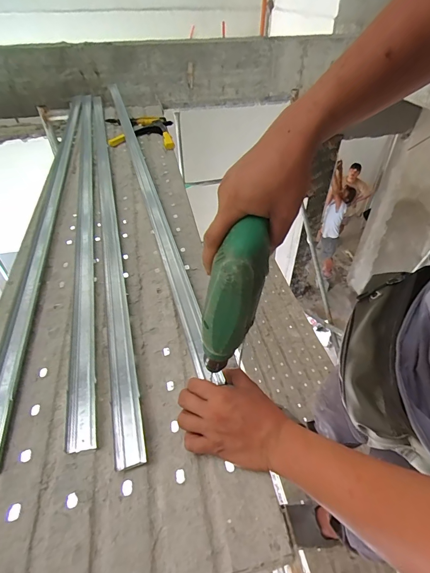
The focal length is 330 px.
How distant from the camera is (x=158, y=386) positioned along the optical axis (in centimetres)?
47.9

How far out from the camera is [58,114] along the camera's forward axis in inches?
52.96

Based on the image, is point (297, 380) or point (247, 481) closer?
point (247, 481)

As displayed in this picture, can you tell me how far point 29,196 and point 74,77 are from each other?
677mm

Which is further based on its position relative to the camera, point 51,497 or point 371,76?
point 51,497

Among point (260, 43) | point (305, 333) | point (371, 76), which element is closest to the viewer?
point (371, 76)

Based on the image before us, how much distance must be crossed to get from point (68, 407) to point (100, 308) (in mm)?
194

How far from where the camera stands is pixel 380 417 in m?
0.362

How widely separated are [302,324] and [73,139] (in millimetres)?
1255

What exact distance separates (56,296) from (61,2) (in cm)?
249.7

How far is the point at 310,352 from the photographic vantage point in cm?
147.9

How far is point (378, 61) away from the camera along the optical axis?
312mm

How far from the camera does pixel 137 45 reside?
5.218 feet

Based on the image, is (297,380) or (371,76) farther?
(297,380)

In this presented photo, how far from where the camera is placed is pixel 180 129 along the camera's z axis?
1.553m

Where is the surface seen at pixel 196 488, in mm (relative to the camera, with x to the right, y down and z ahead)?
(-21, 235, 379)

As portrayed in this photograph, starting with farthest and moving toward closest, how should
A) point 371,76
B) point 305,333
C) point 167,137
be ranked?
1. point 305,333
2. point 167,137
3. point 371,76

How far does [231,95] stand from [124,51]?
0.624m

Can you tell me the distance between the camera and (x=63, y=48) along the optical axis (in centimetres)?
151.8

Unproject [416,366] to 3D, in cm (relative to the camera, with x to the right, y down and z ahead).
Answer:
(23.2, 9.2, 37.7)

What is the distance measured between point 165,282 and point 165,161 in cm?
55.2

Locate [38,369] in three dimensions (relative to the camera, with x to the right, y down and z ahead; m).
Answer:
(-0.271, 0.127, 0.500)

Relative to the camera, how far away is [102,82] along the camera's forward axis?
1.672 meters
